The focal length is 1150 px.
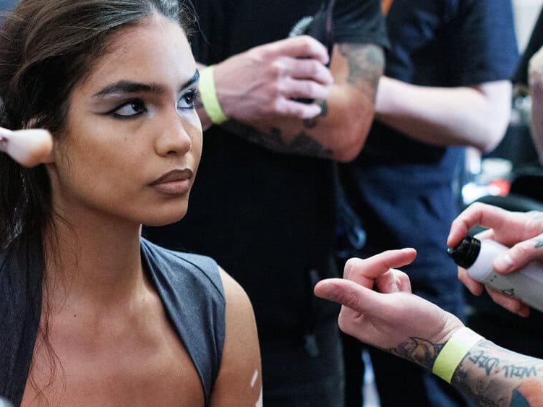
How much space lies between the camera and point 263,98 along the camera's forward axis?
75.3 inches

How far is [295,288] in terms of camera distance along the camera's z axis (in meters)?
2.01

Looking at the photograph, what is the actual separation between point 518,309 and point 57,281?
25.2 inches

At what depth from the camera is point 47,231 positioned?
59.8 inches

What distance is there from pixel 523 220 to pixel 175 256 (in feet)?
1.60

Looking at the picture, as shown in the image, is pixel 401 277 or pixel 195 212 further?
pixel 195 212

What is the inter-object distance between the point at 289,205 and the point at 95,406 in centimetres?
73

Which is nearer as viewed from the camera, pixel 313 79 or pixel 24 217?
pixel 24 217

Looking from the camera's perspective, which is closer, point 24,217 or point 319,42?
point 24,217

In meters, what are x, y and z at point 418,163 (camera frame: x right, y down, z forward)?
(0.32, -0.09, 2.57)

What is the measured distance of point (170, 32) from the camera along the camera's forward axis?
154 cm

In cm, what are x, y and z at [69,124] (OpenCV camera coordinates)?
(-26, -10, 148)

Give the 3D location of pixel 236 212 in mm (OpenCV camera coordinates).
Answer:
(-62, 16, 2021)

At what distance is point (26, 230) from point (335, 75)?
0.80 meters

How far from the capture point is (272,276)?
201 centimetres

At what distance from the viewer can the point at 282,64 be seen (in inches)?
75.4

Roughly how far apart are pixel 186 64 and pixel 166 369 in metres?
0.40

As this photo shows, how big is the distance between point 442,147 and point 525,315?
100 cm

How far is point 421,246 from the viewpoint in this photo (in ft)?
8.22

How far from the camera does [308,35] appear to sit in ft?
6.62

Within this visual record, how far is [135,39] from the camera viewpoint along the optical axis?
4.91 feet
